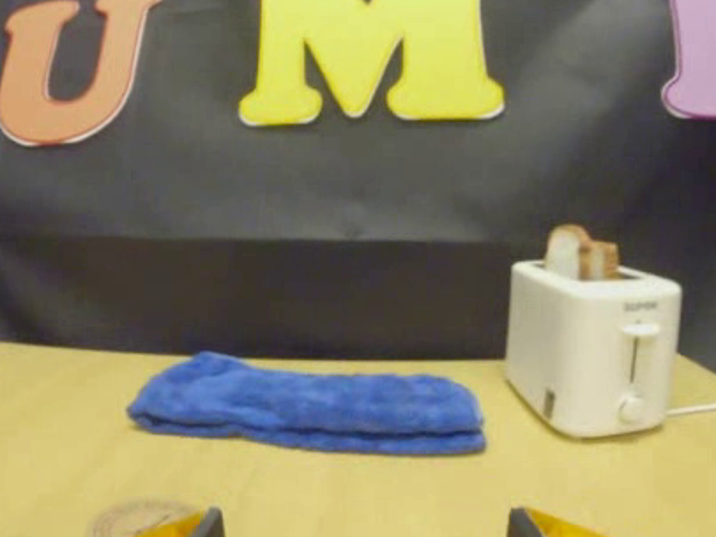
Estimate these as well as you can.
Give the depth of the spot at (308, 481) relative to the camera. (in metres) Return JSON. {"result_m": 0.423}
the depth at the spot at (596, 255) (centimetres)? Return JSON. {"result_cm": 54.0}
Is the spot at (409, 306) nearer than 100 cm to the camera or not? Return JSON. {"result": true}
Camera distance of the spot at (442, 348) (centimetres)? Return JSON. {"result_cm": 71.6}
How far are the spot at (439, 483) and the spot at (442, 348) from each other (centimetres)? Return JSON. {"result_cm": 31.1}
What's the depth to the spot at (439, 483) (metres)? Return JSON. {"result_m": 0.418}
